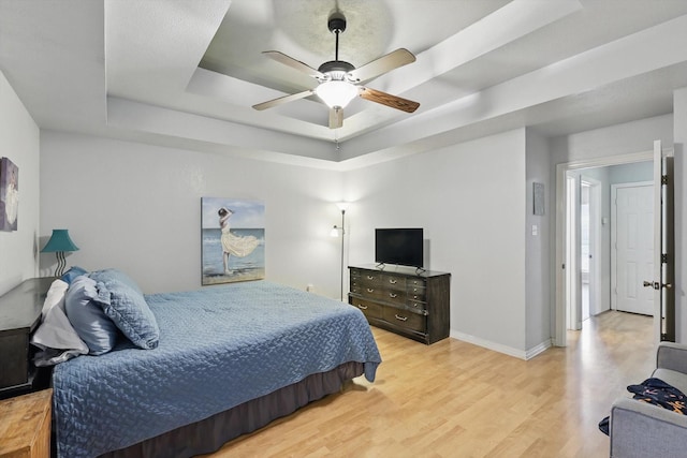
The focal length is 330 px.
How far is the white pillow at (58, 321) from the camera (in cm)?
173.6
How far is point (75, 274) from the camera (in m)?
2.689
